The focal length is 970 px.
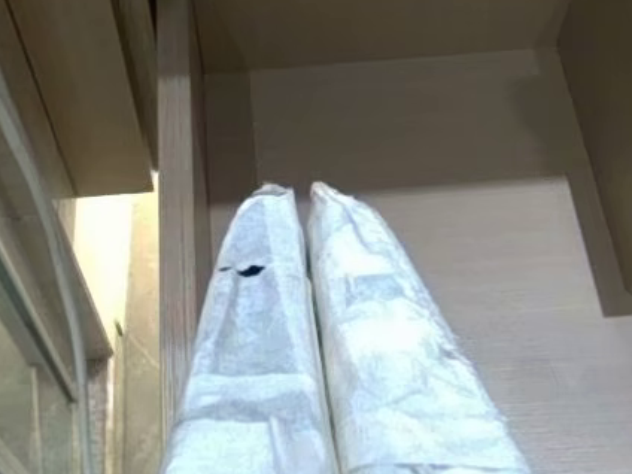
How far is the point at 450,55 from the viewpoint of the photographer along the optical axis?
0.695 meters

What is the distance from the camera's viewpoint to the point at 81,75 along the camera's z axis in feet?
1.932

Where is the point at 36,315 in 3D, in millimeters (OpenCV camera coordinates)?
(-195, 56, 658)

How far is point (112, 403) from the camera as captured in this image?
80.2 cm

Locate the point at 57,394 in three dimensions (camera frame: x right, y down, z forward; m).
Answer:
(-0.198, 0.121, 0.719)

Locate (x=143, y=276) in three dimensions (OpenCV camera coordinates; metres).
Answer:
(-0.162, 0.039, 0.891)

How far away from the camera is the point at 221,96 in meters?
0.671

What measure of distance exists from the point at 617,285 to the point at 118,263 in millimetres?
427

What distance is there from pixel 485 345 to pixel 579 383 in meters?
0.056

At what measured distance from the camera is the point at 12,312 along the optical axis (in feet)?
2.042

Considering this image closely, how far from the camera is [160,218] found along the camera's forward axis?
0.474 metres

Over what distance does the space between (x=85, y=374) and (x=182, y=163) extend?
1.132 ft

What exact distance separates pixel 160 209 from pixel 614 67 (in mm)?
287

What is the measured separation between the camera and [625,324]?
58.9 centimetres

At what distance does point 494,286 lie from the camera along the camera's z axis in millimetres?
599

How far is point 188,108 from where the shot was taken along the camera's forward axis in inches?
19.94
